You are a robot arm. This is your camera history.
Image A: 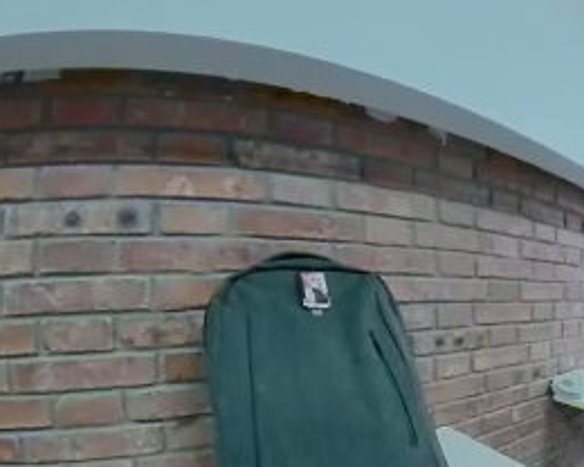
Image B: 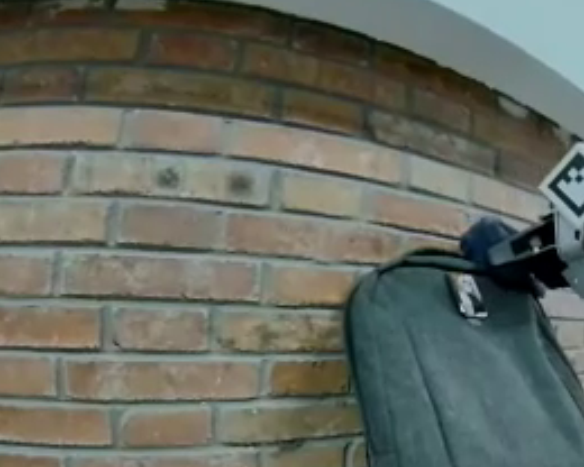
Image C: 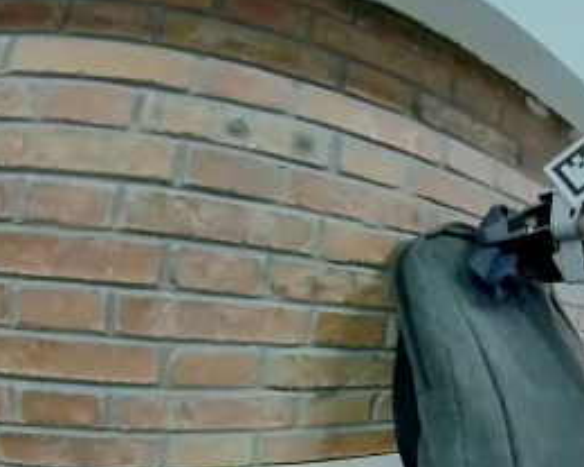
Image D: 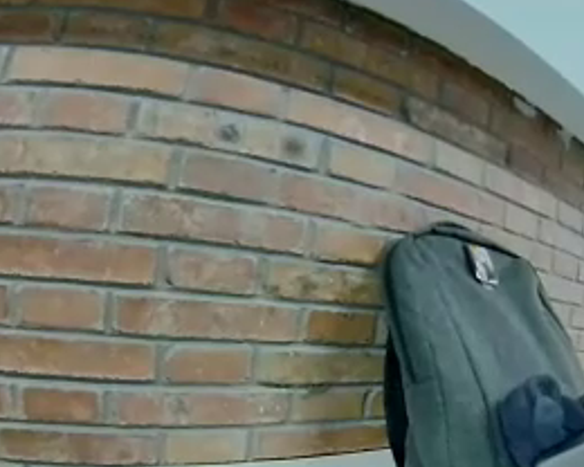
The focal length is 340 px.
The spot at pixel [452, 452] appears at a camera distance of 23 cm.
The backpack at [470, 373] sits 27 cm from the camera.
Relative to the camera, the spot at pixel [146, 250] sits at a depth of 40 cm.
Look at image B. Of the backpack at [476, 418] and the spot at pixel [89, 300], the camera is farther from the spot at pixel [89, 300].
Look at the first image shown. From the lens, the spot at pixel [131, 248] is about 52 cm away.
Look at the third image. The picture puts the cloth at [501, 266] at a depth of 38 cm.
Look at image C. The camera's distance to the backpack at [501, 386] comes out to 25 cm.
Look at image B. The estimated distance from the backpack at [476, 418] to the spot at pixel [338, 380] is 20 cm.
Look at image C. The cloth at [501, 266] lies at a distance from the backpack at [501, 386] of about 18 cm.
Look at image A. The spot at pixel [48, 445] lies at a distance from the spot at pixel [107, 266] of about 30 cm.
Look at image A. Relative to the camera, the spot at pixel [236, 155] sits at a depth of 59 cm.
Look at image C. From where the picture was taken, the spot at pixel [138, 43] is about 40 cm away.
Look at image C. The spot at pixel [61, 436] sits 33 cm from the camera.
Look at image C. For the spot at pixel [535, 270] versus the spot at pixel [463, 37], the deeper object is the spot at pixel [463, 37].
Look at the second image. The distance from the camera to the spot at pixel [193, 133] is 42 cm.
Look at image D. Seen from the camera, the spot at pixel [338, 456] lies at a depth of 43 cm.
